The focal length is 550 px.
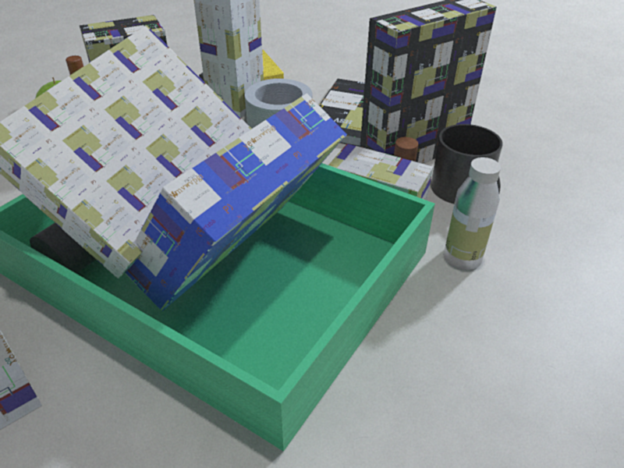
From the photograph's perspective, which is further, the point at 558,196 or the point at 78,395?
the point at 558,196

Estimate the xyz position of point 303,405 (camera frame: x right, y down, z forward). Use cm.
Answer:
(-0.7, 14.8, 47.4)

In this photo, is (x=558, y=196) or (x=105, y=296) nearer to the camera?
(x=105, y=296)

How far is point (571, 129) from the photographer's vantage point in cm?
88.8

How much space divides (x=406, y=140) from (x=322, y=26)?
1.985 ft

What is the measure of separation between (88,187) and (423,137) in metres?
0.462

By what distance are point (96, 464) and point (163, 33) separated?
53.7 cm

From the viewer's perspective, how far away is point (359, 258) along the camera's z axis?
2.137 feet

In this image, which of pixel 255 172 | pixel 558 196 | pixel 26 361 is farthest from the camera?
pixel 558 196

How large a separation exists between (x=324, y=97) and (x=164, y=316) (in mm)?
503

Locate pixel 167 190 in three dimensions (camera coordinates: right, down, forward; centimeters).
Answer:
(-11.7, -3.5, 44.5)

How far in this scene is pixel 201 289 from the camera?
0.611 m

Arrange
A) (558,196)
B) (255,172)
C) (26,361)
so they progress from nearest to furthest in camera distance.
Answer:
(255,172) < (26,361) < (558,196)

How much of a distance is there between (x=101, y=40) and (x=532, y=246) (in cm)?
60.4

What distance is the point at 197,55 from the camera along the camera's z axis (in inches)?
43.21

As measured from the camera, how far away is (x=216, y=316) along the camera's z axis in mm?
583

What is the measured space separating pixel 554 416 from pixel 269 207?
13.12 inches

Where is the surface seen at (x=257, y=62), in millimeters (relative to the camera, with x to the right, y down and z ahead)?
(-89, -278, 893)

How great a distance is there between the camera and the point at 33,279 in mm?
581

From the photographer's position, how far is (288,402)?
43.9cm

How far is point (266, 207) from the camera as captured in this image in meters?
0.544

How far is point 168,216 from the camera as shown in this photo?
461 millimetres

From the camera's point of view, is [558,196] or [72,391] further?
[558,196]
